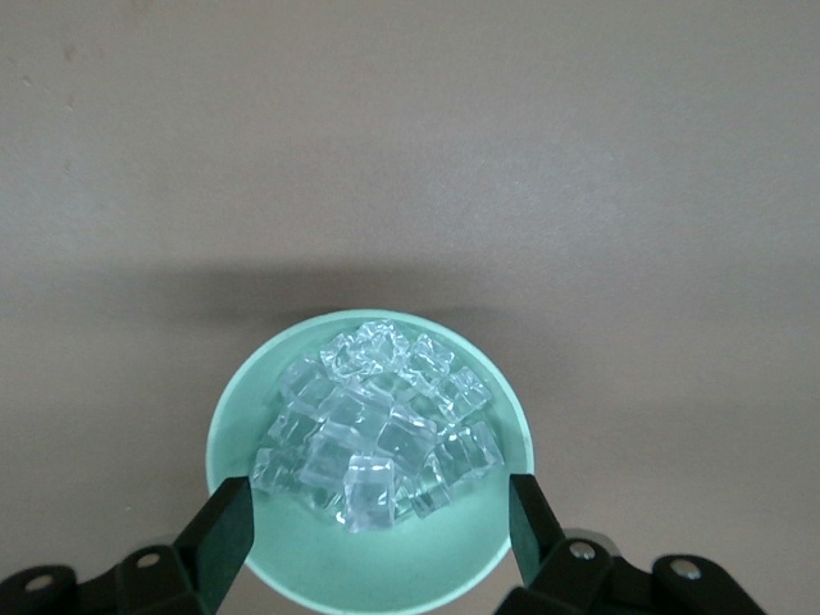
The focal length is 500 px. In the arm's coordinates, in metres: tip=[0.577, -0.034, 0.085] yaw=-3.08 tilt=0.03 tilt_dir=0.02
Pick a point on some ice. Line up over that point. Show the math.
Ice: at (373, 431)
Going straight down, the gripper lands at: (391, 427)
Offset right in the picture ~ -0.008 m
Offset up in the picture ~ -0.003 m
Picture right, in the arm's axes = (cos(yaw), sin(yaw)) = (cos(-3.08), sin(-3.08)) = (-0.998, -0.062)
Picture up, in the arm's axes = (-sin(yaw), cos(yaw)) = (0.062, -0.998)
Move = offset right * picture right + offset up * picture up = -0.008 * (-0.998, -0.062) + (-0.003) * (0.062, -0.998) = (0.008, 0.003) m
Target = tip + move = (0.577, -0.034) + (0.008, 0.003) = (0.585, -0.031) m
Length of the move = sqrt(0.008**2 + 0.003**2) = 0.009 m
Lined up before the move (within 0.02 m)? 0.009 < 0.02, so yes
